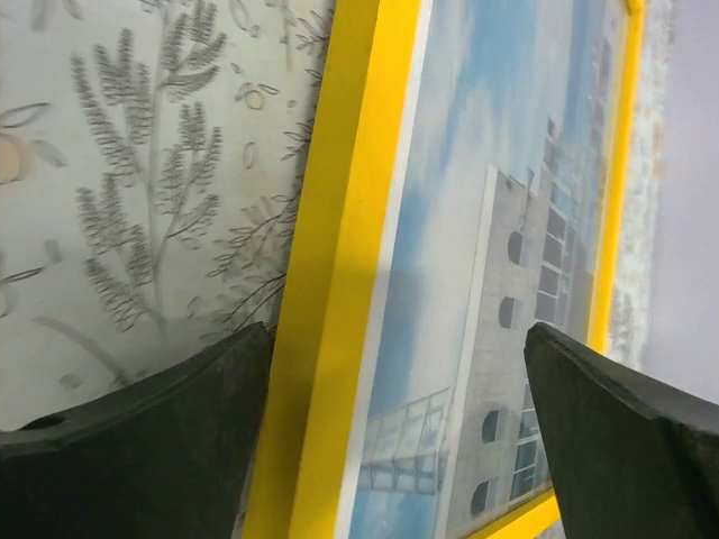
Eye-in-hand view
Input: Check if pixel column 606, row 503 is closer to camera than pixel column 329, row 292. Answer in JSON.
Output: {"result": true}
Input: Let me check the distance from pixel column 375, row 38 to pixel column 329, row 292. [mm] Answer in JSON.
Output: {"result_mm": 83}
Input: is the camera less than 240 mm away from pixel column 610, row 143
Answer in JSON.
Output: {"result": false}
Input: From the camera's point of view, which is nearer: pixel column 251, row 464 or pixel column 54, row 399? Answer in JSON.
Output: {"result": "pixel column 54, row 399"}
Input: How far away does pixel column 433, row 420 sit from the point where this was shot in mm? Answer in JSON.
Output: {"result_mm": 213}
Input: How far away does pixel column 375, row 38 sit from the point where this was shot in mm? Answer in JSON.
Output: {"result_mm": 156}
